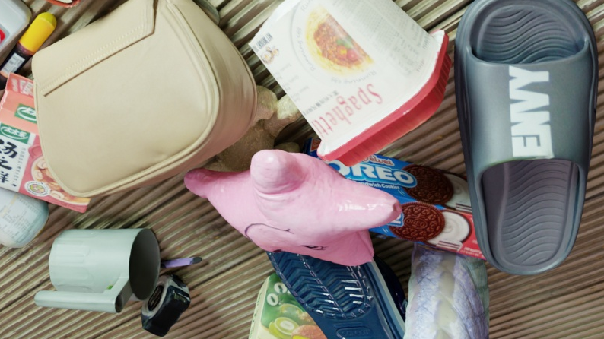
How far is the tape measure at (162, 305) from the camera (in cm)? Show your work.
Opposite edges: (181, 279), (148, 332)
Physical size ≈ 7.7 cm
Size in the image = √((181 − 148)² + (332 − 279)²) = 62 px
Focal length ≈ 700 px
Distance = focal length × physical size ÷ size in the image = 700 × 7.7 ÷ 62 = 86.9 cm
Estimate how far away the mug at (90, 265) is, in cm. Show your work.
Opposite edges: (48, 270), (160, 270)
Physical size ≈ 12.7 cm
Size in the image = 160 − 48 = 112 px
Distance = focal length × physical size ÷ size in the image = 700 × 12.7 ÷ 112 = 79.4 cm
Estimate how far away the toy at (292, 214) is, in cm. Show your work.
Opposite edges: (192, 170), (372, 260)
Physical size ≈ 17.1 cm
Size in the image = √((372 − 192)² + (260 − 170)²) = 201 px
Distance = focal length × physical size ÷ size in the image = 700 × 17.1 ÷ 201 = 59.6 cm
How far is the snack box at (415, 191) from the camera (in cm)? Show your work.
Opposite edges: (329, 162), (482, 257)
Physical size ≈ 17.4 cm
Size in the image = √((482 − 329)² + (257 − 162)²) = 180 px
Distance = focal length × physical size ÷ size in the image = 700 × 17.4 ÷ 180 = 67.7 cm
